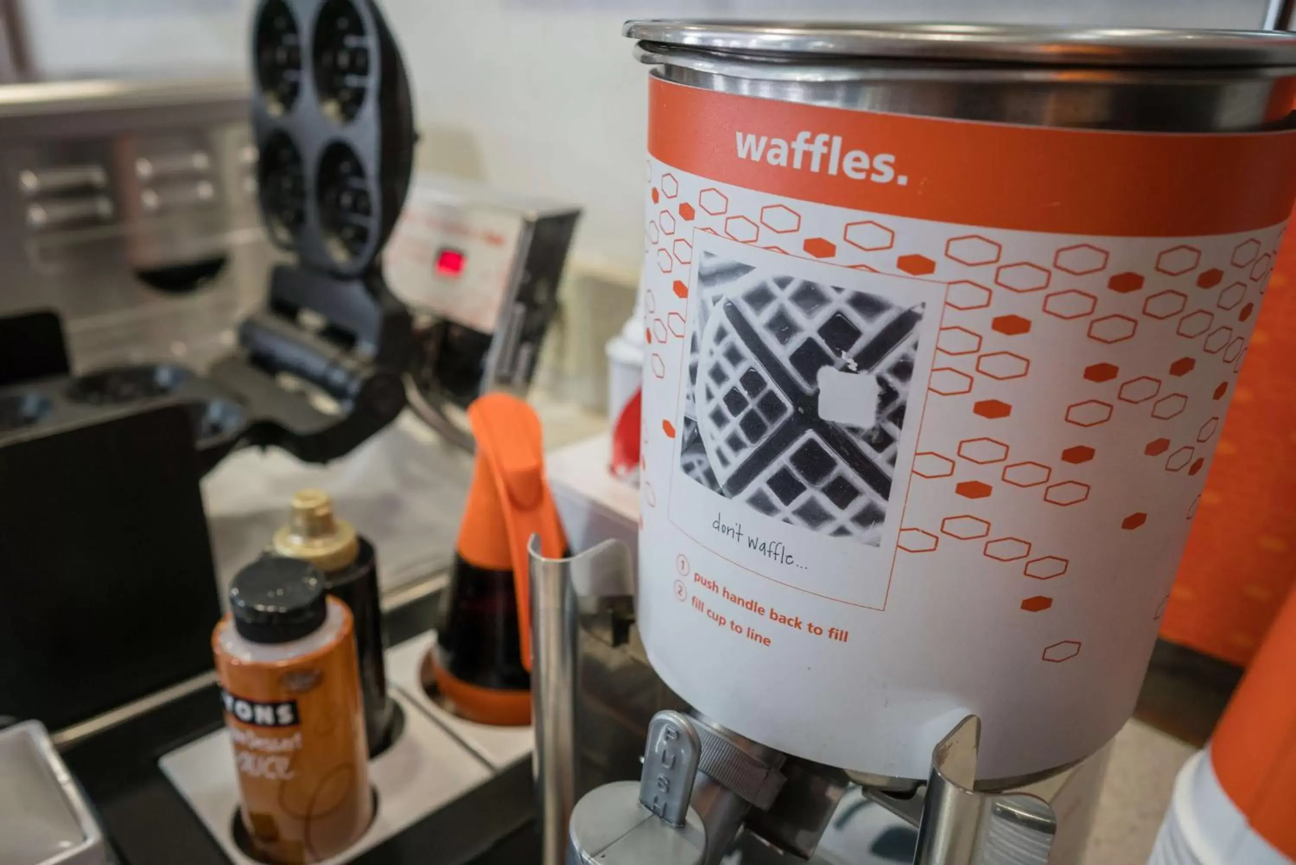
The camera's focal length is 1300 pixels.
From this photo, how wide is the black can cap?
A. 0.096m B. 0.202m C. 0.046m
C
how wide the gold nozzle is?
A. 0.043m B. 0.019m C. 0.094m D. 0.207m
A
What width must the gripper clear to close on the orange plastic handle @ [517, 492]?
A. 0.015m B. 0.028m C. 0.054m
B
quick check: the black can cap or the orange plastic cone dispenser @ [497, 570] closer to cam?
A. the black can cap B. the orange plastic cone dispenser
A
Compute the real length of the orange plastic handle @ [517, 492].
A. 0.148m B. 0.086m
A
